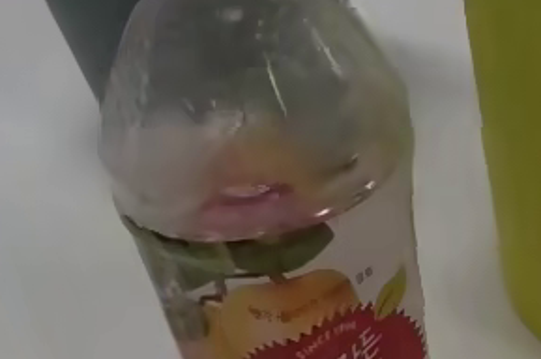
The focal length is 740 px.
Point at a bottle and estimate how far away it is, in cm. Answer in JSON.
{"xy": [263, 165], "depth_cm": 13.7}
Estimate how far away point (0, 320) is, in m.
0.366
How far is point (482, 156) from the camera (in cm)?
42.1
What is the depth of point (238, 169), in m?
0.137
